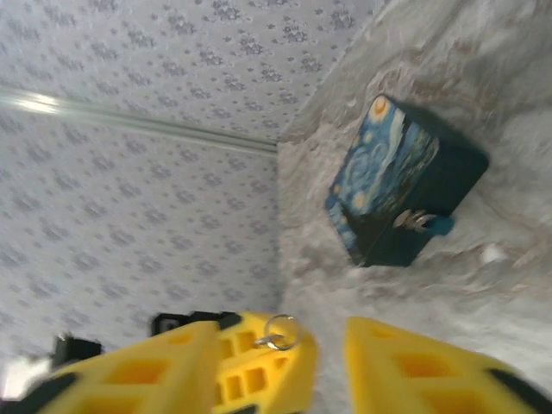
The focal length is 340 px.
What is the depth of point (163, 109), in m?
0.828
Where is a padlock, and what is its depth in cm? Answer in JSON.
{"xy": [417, 221], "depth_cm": 35.9}
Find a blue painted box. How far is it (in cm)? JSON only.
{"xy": [392, 172], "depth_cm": 35.9}
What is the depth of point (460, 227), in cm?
35.9
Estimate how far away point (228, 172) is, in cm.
91.1
